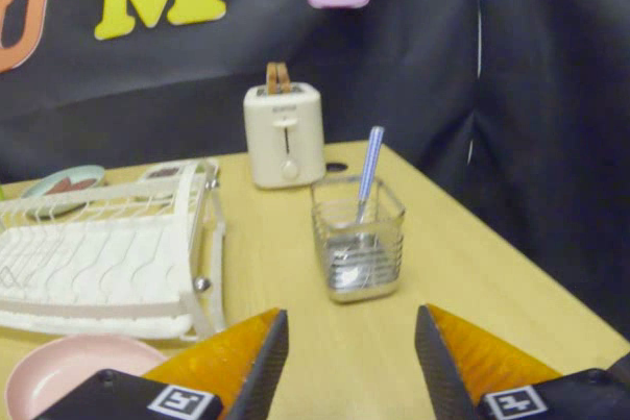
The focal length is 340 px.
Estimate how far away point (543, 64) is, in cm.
66.8
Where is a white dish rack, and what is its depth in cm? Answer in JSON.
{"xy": [81, 263], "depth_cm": 30.5}
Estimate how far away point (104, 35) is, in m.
0.579
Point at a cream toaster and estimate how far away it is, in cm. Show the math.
Location: (285, 133)
Edge pixels: (247, 138), (321, 132)
Size in the image = sqrt((321 - 247)^2 + (138 - 132)^2) = 74 px
Actual size: about 11.6 cm
Depth = focal length * actual size / size in the image = 340 * 11.6 / 74 = 53.3 cm
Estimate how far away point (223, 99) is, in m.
0.748
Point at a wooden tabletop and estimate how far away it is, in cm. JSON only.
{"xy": [346, 403], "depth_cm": 19.2}
